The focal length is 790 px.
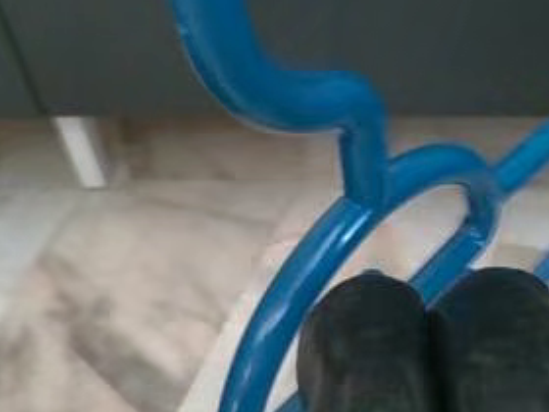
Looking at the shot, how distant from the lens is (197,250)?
0.95 meters

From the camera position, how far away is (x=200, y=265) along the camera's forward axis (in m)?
0.93

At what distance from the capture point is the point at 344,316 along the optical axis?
83mm

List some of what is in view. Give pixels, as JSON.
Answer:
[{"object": "blue hanger", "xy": [320, 240]}]

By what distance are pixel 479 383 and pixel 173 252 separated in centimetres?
89.3

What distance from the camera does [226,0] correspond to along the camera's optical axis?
0.07 metres

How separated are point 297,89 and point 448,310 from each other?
29mm

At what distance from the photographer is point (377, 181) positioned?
10.5cm

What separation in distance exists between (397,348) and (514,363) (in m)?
0.01

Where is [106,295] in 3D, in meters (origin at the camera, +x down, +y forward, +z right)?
(0.105, 0.927, -0.191)

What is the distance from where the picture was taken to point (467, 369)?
0.237ft

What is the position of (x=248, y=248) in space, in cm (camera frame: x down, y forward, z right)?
(5.1, 93.9, -2.9)

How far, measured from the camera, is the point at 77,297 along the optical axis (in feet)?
3.05

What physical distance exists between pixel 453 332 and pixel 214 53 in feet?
0.12

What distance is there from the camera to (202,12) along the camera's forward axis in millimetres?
73
